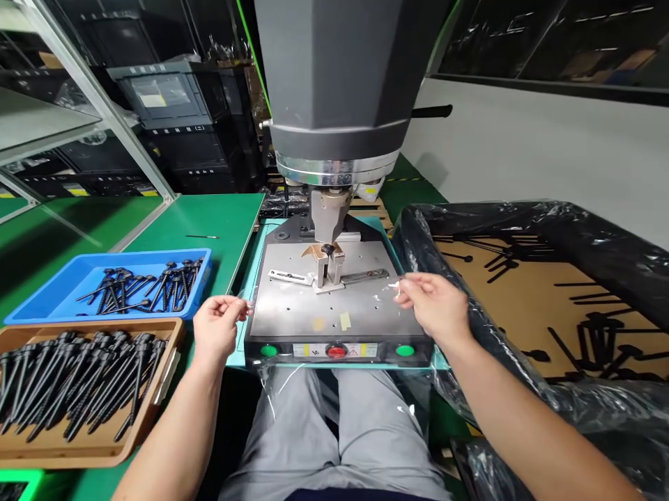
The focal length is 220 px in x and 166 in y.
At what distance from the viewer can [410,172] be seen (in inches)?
109.47

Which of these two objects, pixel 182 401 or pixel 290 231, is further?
pixel 290 231

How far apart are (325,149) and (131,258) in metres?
0.704

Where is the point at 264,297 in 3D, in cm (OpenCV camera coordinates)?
(-17.6, 15.3, 51.7)

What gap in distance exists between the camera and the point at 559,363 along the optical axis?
0.520 metres

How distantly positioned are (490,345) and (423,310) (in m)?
0.170

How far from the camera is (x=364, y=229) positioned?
754mm

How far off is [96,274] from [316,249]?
632 mm

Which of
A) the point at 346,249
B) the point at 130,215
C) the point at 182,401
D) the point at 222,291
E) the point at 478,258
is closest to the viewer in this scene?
the point at 182,401

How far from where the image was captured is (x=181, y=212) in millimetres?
819

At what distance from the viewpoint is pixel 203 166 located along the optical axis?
1.197 m

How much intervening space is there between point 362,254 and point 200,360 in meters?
0.509

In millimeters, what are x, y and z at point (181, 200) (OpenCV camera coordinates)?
(-697, -305, 890)

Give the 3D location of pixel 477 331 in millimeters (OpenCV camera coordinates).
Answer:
(242, 186, 427)

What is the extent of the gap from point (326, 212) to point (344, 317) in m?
0.321

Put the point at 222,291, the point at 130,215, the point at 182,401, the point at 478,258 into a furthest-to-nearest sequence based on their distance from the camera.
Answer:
the point at 130,215 → the point at 478,258 → the point at 222,291 → the point at 182,401

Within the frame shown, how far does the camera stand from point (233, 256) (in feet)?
2.008

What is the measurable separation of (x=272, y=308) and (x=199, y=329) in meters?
0.202

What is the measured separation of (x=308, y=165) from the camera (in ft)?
0.729

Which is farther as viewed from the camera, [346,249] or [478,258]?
[478,258]

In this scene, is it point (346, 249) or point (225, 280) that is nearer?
point (225, 280)

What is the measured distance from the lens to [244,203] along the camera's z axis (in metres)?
0.846

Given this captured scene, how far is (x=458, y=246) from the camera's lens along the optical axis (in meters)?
0.790
